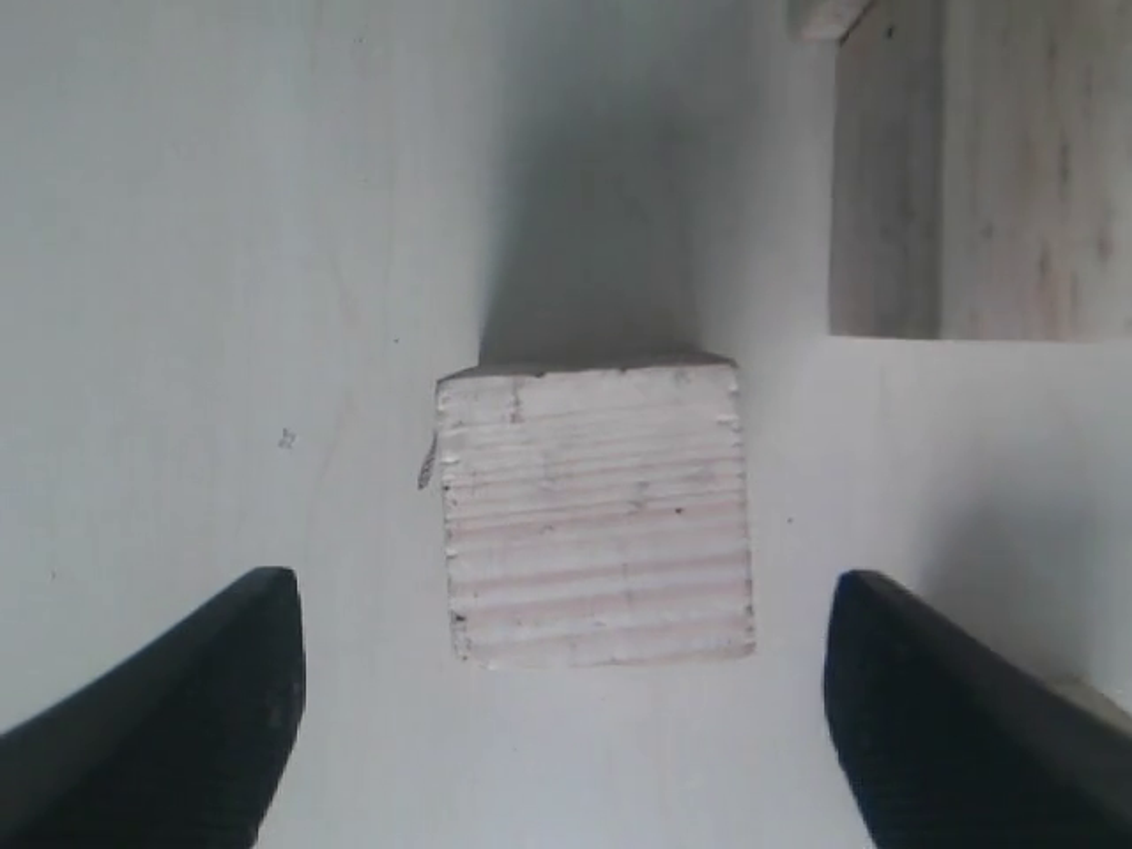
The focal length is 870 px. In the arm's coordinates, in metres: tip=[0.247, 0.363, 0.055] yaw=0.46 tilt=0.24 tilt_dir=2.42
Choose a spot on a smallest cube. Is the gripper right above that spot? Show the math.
Smallest cube: at (595, 481)
Going straight down, the gripper lands at: (570, 571)
Offset right in the picture ~ 0.003 m
Offset up in the picture ~ 0.014 m
Picture right, in the arm's axes = (cos(yaw), sin(yaw)) = (cos(0.46), sin(0.46)) = (0.896, 0.444)
Picture up, in the arm's axes = (-sin(yaw), cos(yaw)) = (-0.444, 0.896)
Move = offset right * picture right + offset up * picture up = 0.003 * (0.896, 0.444) + 0.014 * (-0.444, 0.896) = (-0.004, 0.014) m
New position = tip + move = (0.247, 0.363) + (-0.004, 0.014) = (0.243, 0.377) m
Length of the move = sqrt((-0.004)**2 + 0.014**2) = 0.015 m
Lined up (within 0.02 m)? 0.015 < 0.02, so yes
